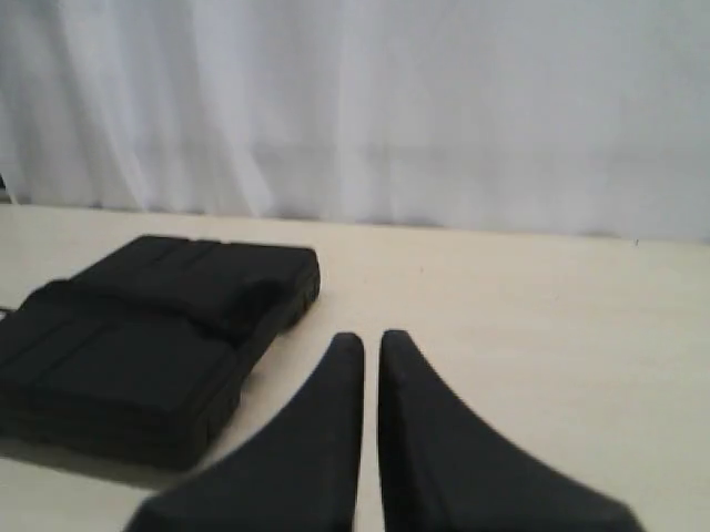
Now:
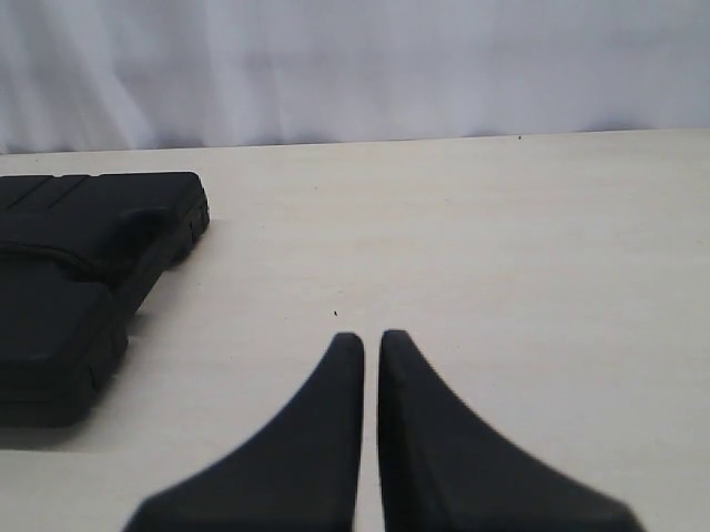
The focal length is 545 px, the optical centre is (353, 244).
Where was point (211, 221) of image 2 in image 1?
[321, 291]
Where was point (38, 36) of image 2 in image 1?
[192, 115]
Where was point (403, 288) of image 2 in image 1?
[504, 384]
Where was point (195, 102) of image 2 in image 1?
[316, 181]
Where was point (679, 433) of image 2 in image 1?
out of view
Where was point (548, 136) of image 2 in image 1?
[664, 244]
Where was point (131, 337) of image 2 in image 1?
[243, 394]
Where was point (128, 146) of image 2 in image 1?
[252, 214]
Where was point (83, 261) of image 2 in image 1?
[212, 319]
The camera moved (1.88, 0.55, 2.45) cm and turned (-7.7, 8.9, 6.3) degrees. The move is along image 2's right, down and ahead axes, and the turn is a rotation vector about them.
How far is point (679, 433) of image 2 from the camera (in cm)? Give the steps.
In image 1: out of view, so can't triangulate
Depth ~ 31.9 cm
